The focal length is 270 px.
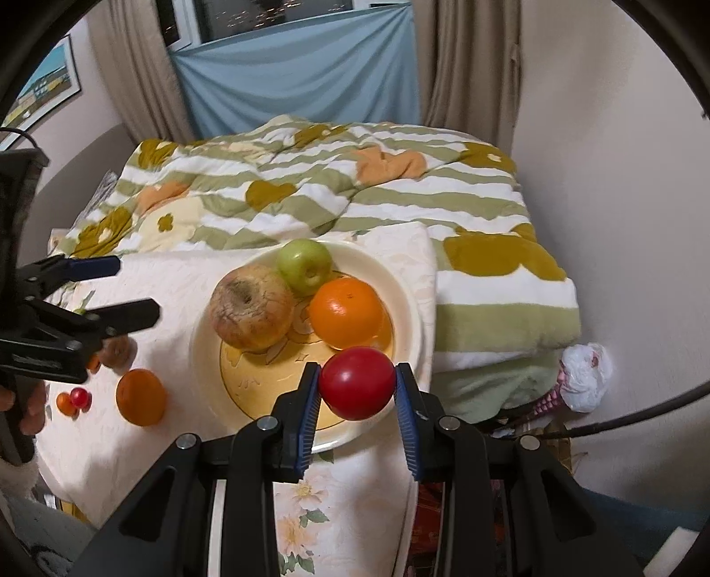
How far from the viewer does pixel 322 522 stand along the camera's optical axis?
0.153 metres

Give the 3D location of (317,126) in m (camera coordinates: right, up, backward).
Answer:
(-0.165, 0.754, -0.979)

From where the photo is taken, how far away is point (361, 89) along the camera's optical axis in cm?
105.9

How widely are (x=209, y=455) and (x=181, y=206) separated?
2.878 ft

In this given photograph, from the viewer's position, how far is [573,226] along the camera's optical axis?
0.561 m

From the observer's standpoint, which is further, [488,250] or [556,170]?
[556,170]

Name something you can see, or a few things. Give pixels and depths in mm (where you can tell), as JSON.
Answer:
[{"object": "plate", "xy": [411, 306], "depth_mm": 214}, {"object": "small red berry", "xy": [80, 396]}, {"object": "red fruit", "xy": [357, 383], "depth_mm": 104}, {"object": "blue sheet", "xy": [302, 76], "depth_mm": 1006}]

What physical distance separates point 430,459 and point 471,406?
51.3 cm

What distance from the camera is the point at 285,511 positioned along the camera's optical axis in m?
0.159

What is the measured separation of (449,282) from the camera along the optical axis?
0.412 m

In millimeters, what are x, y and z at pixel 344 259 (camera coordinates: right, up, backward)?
(-11, 43, -266)

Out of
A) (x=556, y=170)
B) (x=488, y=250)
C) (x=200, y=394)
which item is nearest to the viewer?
(x=200, y=394)

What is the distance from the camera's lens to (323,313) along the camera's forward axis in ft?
0.671

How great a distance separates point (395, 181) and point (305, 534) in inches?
30.86

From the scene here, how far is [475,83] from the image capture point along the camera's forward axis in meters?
0.815

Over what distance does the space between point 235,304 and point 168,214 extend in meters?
0.761

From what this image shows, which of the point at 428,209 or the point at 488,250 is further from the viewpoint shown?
the point at 428,209

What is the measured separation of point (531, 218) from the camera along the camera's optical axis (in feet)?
2.718
